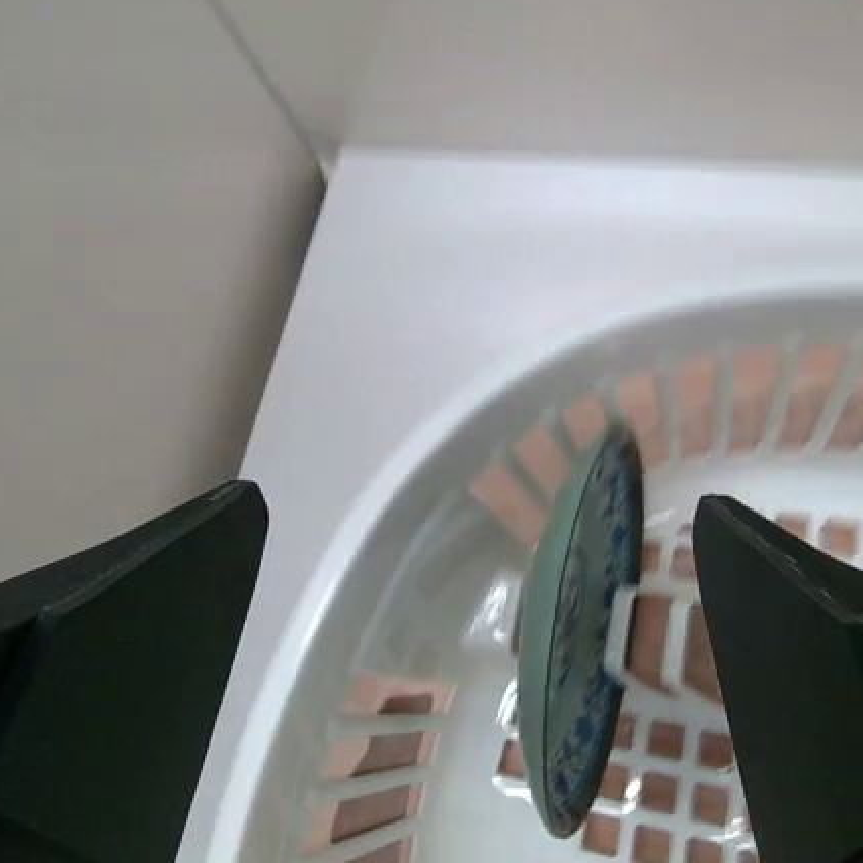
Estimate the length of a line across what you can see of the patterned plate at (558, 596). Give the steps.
Physical size: about 12.4 cm
Edge pixels: (546, 826), (603, 437)
Size in the image = sqrt((603 - 546)^2 + (826 - 437)^2) = 393 px
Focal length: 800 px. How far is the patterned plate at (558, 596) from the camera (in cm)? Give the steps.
Distance from the camera = focal length * physical size / size in the image = 800 * 12.4 / 393 = 25.2 cm
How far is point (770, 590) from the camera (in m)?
0.105
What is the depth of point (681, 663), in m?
0.347
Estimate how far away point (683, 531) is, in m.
0.383
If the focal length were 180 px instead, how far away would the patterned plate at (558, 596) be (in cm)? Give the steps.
Distance from the camera = focal length * physical size / size in the image = 180 * 12.4 / 393 = 5.7 cm
